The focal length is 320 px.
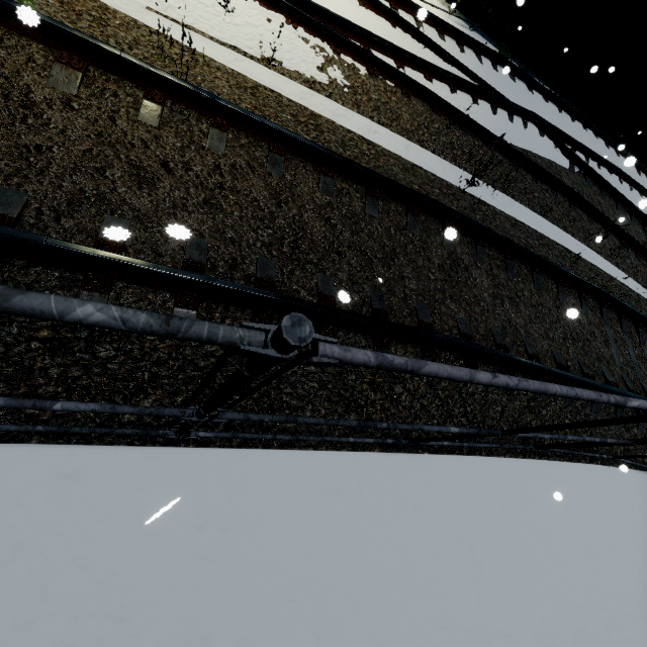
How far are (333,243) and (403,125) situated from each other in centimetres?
339

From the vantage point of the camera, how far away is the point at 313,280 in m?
3.29

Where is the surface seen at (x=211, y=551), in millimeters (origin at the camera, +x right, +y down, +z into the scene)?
(-757, 1546, 2193)

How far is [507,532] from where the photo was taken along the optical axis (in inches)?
135

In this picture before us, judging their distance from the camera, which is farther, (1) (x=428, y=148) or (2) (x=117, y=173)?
(1) (x=428, y=148)

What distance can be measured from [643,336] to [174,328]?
31.0 feet

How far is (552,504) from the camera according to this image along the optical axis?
3.91 metres

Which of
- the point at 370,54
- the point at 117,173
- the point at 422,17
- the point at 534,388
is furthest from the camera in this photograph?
the point at 422,17

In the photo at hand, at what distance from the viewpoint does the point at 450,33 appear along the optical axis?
7832 mm

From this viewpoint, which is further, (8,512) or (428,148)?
(428,148)

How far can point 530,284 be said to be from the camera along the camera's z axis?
543 centimetres

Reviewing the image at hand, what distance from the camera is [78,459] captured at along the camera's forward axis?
2043 mm

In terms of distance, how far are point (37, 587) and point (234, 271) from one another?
2347 mm

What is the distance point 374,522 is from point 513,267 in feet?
14.8

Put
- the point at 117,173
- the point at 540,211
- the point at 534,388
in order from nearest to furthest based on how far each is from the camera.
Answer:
the point at 534,388 → the point at 117,173 → the point at 540,211

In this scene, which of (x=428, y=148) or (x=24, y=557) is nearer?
(x=24, y=557)

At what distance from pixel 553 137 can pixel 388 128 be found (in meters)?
6.33

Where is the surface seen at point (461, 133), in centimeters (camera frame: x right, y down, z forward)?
(270, -371, 633)

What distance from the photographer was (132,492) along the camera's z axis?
212cm

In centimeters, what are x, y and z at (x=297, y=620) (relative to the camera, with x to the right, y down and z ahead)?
(-18, 207, 226)

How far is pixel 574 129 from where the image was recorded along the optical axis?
10570 mm

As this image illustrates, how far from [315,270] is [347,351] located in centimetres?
272

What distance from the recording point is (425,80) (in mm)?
6270
